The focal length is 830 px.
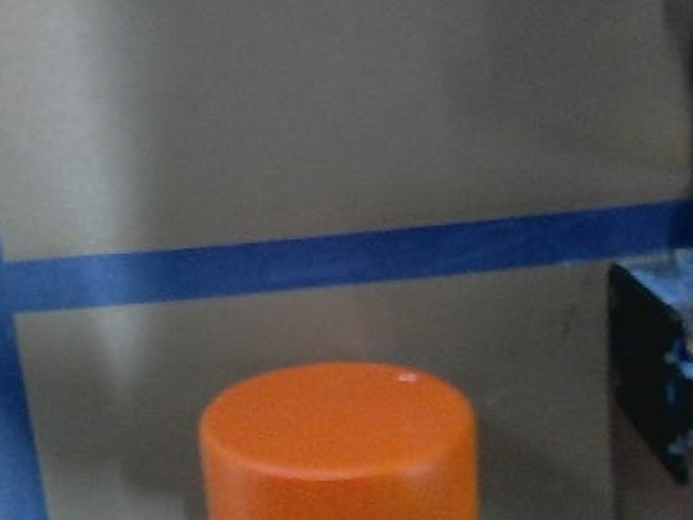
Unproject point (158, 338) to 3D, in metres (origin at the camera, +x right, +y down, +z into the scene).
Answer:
(-0.038, 0.016, 0.163)

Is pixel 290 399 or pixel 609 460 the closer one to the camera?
pixel 290 399

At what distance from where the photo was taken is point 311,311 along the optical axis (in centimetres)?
16.5

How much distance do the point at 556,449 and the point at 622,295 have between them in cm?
3.6

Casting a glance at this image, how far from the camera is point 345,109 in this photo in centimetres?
15.6

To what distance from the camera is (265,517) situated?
131 mm

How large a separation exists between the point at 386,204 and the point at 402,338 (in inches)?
1.09

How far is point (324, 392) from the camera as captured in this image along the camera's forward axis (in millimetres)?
154

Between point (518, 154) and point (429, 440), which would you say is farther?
point (518, 154)

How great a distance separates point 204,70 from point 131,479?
85mm

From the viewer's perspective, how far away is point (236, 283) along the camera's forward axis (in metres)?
0.16

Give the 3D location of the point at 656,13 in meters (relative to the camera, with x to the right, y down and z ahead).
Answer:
(0.057, -0.046, 0.158)

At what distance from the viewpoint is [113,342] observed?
16.3 cm

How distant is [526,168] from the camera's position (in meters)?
0.16

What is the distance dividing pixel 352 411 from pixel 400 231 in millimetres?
38

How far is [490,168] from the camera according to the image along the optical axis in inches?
6.34

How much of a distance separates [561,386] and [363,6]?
3.38 inches

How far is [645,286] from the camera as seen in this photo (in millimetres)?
158

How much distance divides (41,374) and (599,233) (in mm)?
115

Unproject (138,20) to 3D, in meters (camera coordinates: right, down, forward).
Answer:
(-0.038, -0.043, 0.148)

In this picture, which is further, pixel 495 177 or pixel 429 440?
pixel 495 177
